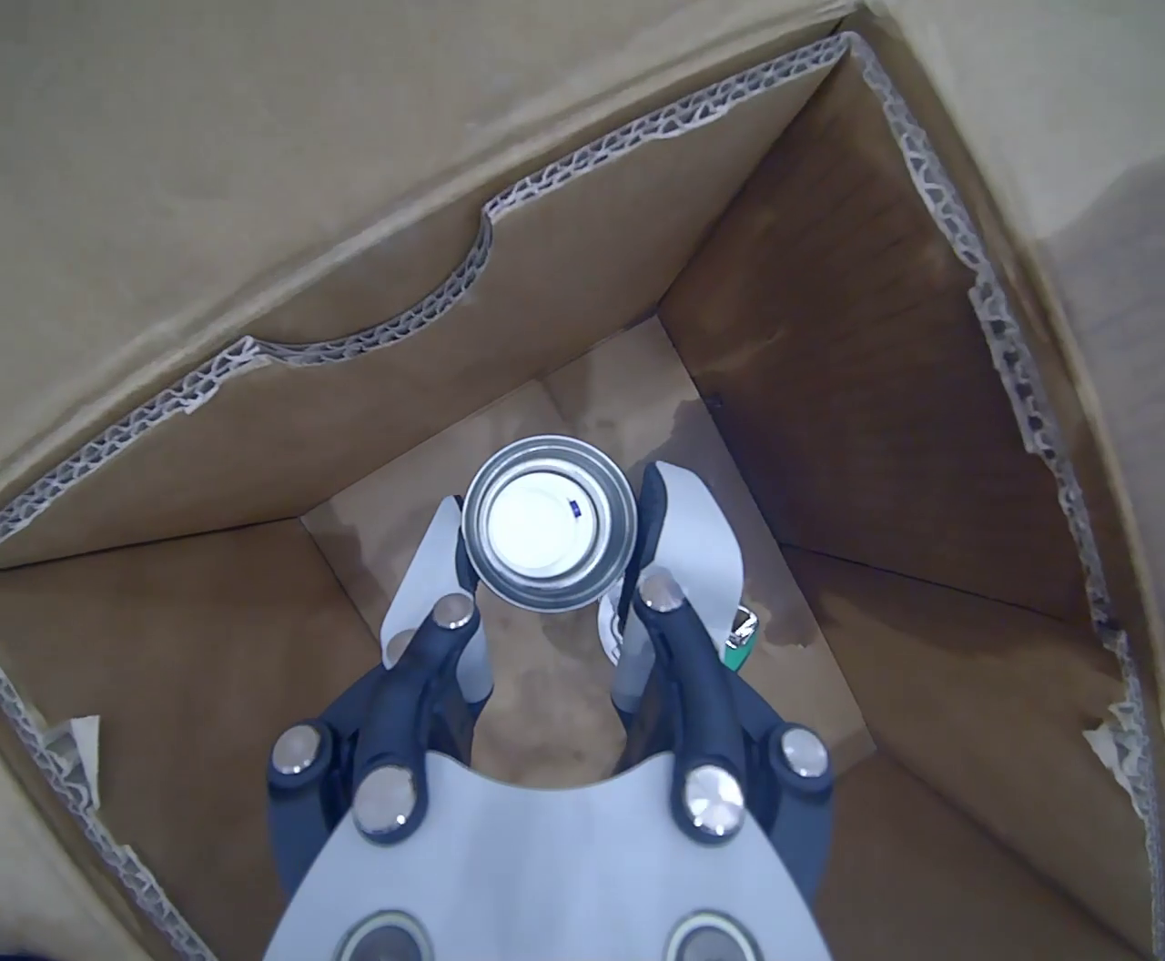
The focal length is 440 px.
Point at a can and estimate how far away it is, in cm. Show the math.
Position in the image: (548, 511)
Edges: (549, 435), (549, 612)
Apparent span = 612 - 435 = 177 px
Real span ≈ 4.2 cm
Distance = focal length * real span / apparent span = 440 * 4.2 / 177 = 10.4 cm
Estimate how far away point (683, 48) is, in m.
0.075
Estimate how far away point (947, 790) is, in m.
0.199
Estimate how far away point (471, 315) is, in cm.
11.7
